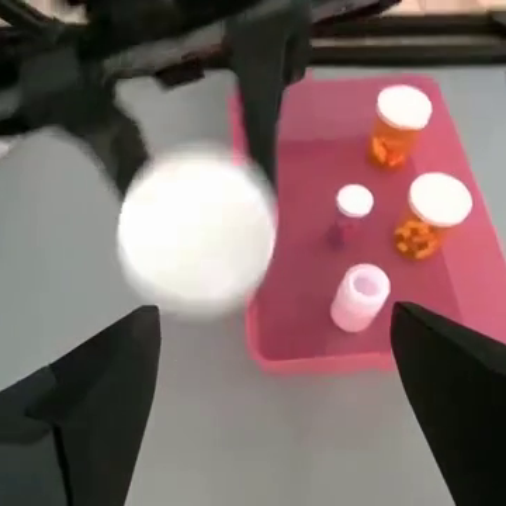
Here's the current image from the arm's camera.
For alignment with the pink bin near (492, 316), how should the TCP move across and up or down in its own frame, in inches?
Right: 6.6in, down: 4.1in
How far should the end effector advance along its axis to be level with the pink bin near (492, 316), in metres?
0.191m
